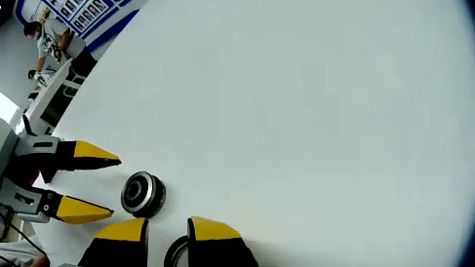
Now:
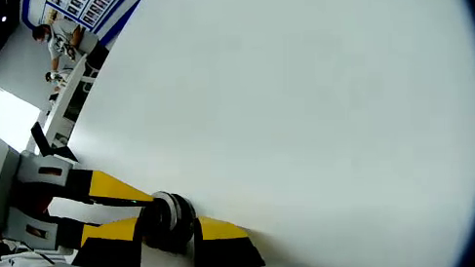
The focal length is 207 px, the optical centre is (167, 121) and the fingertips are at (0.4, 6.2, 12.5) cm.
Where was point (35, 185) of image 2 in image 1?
[29, 158]
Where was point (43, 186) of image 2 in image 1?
[36, 157]
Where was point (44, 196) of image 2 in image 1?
[34, 169]
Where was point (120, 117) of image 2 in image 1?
[108, 120]
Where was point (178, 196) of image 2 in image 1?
[158, 179]
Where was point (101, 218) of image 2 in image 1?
[79, 192]
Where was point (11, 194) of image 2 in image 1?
[8, 164]
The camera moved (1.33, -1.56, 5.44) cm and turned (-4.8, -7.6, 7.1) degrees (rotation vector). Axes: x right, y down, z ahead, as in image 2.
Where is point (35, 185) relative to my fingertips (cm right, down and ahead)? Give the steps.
Same point in image 1: (29, 158)
Lens distortion: too large to triangulate
Depth ≈ 14.3 cm
Right of the camera ≈ -11.2 cm
Down from the camera ≈ 5.4 cm
From the fingertips = (right, down, depth) − fingertips = (-11.2, 5.4, 14.3) − (0.4, 6.2, 12.5) = (-11.6, -0.8, 1.8) cm
Is that point where the fingertips would close? no
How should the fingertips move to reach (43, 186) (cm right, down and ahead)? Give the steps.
Same point in image 1: (36, 157)
Lens distortion: too large to triangulate
Depth ≈ 14.5 cm
Right of the camera ≈ -10.4 cm
Down from the camera ≈ 5.4 cm
From the fingertips = (right, down, depth) − fingertips = (-10.4, 5.4, 14.5) − (0.4, 6.2, 12.5) = (-10.8, -0.8, 2.0) cm
Is that point where the fingertips would close? no
